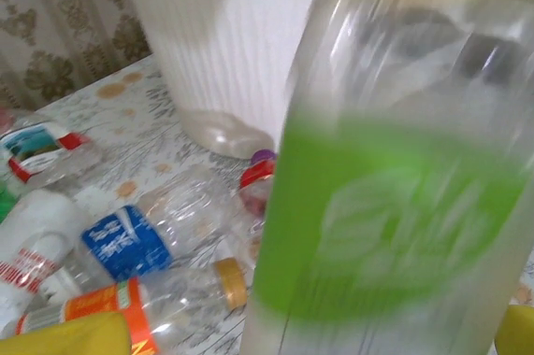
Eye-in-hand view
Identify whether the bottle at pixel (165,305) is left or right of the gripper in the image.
Left
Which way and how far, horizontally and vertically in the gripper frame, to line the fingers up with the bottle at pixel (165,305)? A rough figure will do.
10 centimeters to the left / 11 centimeters down
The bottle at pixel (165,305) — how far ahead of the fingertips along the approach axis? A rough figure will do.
Roughly 13 centimeters
